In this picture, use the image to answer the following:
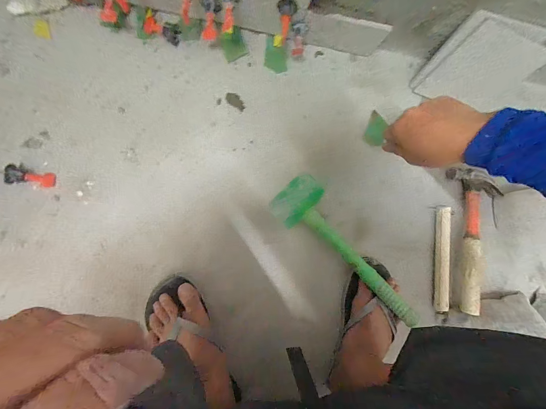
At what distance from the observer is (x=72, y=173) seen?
0.423 m

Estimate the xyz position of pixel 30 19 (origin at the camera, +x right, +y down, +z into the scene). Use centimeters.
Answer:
(-38.4, -29.4, 39.7)

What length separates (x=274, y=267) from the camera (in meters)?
0.481

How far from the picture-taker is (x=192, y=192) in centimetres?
46.1

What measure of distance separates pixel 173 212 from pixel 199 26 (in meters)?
0.326

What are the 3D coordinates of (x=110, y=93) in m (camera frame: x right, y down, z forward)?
(-0.276, -0.189, 0.425)

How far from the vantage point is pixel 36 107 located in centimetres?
40.8

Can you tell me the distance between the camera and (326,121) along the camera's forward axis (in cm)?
49.7

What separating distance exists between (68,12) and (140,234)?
0.376 meters

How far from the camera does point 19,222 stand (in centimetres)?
41.0

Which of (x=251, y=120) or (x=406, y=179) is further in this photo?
(x=406, y=179)

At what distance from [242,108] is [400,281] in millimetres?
480

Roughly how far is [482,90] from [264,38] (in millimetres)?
428

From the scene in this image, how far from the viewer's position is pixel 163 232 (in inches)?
17.88

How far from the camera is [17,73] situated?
40.5 cm

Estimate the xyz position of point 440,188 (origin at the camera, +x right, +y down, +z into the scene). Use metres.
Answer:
(0.358, -0.034, 0.536)

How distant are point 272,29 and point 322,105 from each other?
0.164m

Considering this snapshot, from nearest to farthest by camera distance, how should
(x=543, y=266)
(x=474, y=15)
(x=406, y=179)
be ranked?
(x=474, y=15) → (x=406, y=179) → (x=543, y=266)

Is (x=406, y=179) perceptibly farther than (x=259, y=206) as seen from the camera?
Yes

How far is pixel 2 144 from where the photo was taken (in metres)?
0.394

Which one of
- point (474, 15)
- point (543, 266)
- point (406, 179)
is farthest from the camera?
point (543, 266)

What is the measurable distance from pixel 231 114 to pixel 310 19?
0.682 ft

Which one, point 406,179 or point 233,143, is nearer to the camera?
point 233,143
